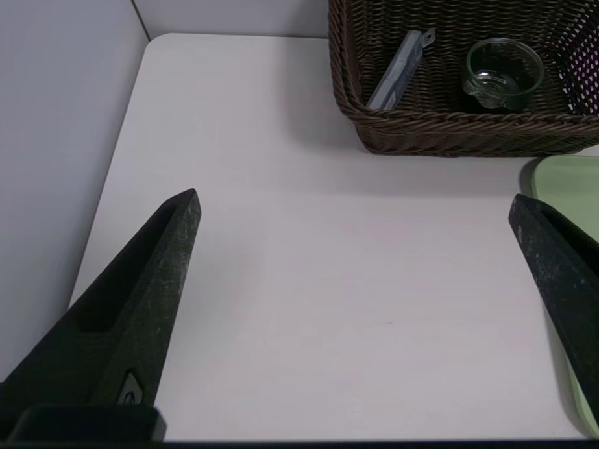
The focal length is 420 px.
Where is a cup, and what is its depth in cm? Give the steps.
Position in the image: (505, 67)
Edge pixels: (465, 66), (540, 82)
Apparent span = sqrt((540 - 465)**2 + (82 - 66)**2) = 77 px
Actual span ~ 7.6 cm
Distance = focal length * actual span / apparent span = 420 * 7.6 / 77 = 41.5 cm
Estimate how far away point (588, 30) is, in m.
0.434
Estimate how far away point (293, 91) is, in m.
0.474
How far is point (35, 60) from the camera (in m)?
0.320
